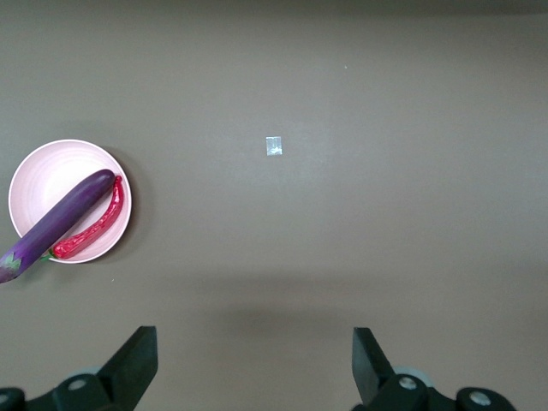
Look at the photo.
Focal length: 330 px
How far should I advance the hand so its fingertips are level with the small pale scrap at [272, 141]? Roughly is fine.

39 centimetres.

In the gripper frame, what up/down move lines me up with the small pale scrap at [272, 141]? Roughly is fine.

Up: 14 centimetres.

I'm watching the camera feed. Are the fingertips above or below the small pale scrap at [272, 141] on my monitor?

Below.

